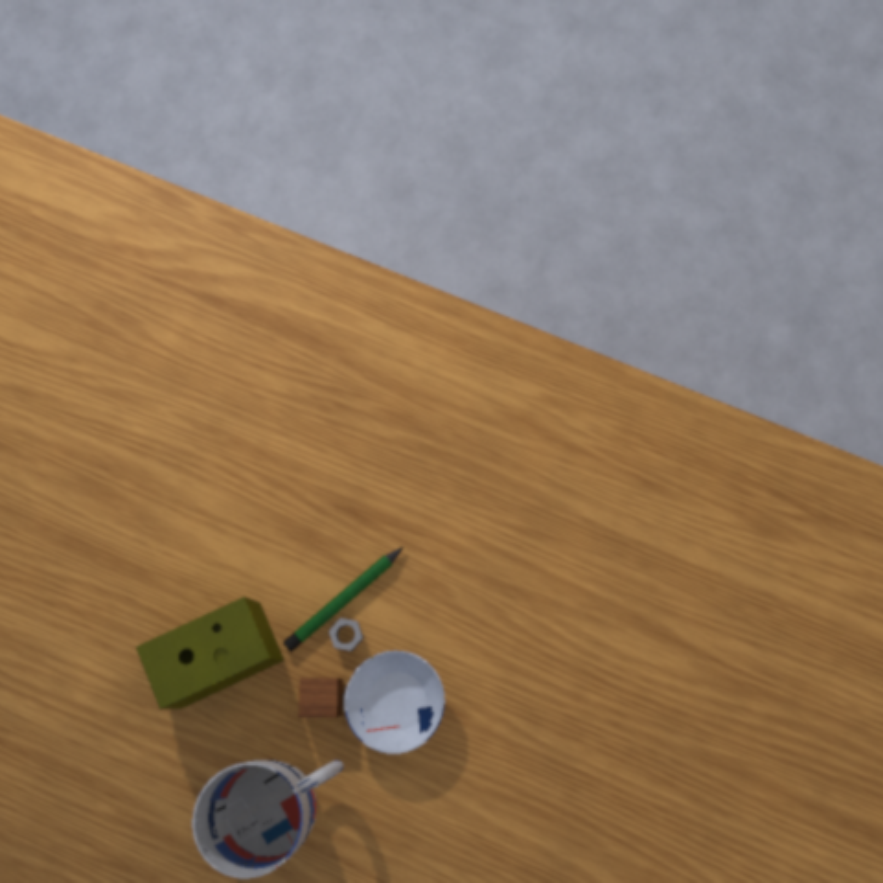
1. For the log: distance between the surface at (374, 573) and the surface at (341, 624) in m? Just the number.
0.053
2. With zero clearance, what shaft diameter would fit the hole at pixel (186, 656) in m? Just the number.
0.013
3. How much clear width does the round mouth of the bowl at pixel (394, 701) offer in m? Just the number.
0.083
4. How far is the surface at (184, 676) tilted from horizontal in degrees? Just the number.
0
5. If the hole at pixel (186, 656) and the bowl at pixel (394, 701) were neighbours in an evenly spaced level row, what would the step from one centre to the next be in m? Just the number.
0.173
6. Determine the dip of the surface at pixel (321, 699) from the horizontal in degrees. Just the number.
0
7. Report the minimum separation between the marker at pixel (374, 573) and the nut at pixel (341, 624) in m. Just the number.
0.006
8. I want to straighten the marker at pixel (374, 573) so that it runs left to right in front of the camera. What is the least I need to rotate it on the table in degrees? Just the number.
41
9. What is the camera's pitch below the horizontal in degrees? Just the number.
77
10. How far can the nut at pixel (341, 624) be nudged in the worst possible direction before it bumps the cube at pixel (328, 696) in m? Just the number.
0.025
